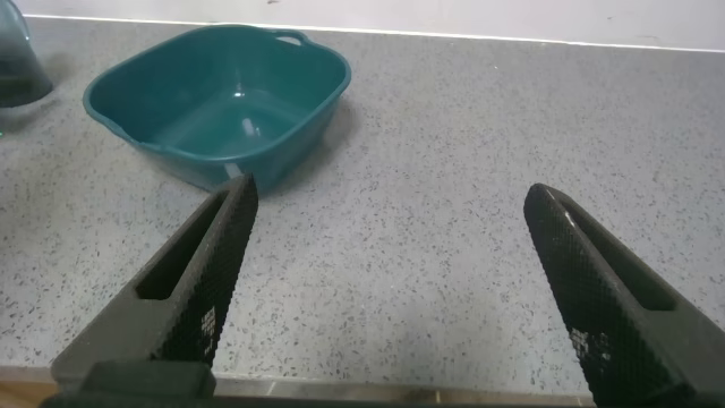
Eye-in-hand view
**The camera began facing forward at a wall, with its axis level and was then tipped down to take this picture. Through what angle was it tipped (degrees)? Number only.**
47

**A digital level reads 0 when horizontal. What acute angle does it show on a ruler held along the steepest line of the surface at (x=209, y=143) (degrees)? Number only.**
10

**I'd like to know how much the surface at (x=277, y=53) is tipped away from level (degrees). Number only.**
78

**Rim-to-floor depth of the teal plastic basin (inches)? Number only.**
3.3

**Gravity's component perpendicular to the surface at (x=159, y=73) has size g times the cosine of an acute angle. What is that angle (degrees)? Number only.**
72

